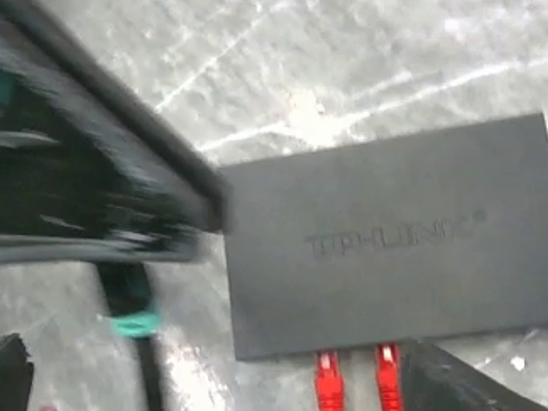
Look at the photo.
<question>The spot at pixel <290, 374> or the spot at pixel <39, 112>: which one is nearer the camera?</question>
<answer>The spot at pixel <39, 112>.</answer>
<question>what is distance of the spot at pixel <345, 257> to the camera
Report lengths in centimeters.</question>
<answer>Approximately 32.1 cm.</answer>
<question>What's the distance to the spot at pixel <185, 318> from the camera position (centimeters)?</question>
<answer>Approximately 35.2 cm.</answer>
<question>Taking the spot at pixel <383, 337> as the closer one, how much farther is the spot at pixel <97, 308> (centimeters)?</question>
<answer>Approximately 5.5 cm.</answer>
<question>Along the viewing direction, how far away is the spot at pixel <474, 38> (centimeters)?</question>
<answer>Approximately 36.6 cm.</answer>
<question>How far would I have to move to get from the spot at pixel <185, 318> to the spot at pixel <97, 308> in a straight line (centimeters)?</question>
<answer>Approximately 5.2 cm.</answer>
